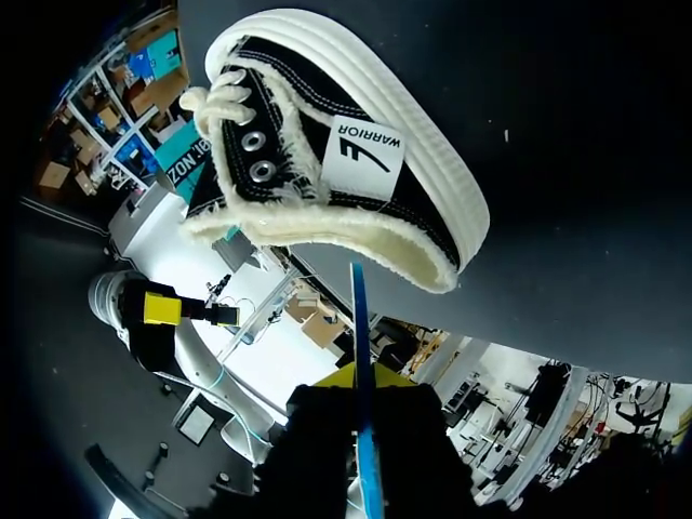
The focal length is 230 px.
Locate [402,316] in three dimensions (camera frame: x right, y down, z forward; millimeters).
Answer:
(83, 80, 438)

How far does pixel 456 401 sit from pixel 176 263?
456.1 centimetres

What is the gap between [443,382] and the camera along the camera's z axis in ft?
4.02

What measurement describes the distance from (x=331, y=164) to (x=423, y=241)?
2.24 inches

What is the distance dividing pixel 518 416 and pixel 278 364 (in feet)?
12.30

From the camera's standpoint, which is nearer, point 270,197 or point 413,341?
point 270,197

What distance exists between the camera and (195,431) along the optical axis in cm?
99.2

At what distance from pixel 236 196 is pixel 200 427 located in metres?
1.80

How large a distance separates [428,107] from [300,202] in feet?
0.28

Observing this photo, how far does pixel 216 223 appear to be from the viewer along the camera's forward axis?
8.3 centimetres

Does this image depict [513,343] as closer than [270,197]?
No

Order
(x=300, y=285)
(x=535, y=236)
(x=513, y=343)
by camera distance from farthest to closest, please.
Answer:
(x=300, y=285)
(x=513, y=343)
(x=535, y=236)

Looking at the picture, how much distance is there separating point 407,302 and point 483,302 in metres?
0.17

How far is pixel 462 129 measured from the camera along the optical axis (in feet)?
0.30

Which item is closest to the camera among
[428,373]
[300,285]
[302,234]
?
[302,234]

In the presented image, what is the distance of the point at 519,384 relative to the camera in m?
2.08

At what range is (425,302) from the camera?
1.000ft

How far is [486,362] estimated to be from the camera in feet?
7.33

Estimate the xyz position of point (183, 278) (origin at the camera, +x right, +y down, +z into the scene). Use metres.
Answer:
(-2.682, 0.041, 2.672)

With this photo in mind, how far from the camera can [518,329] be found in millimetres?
183

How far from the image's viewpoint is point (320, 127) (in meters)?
0.09

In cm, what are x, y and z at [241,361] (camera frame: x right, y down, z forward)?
(-174.6, 126.2, 284.1)
